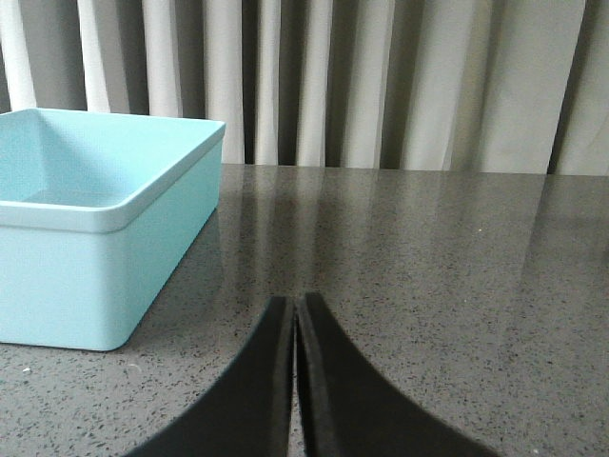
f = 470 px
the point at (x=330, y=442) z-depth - 2.4 inches
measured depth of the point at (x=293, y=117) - 30.7 inches
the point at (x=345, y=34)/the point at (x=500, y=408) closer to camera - the point at (x=500, y=408)
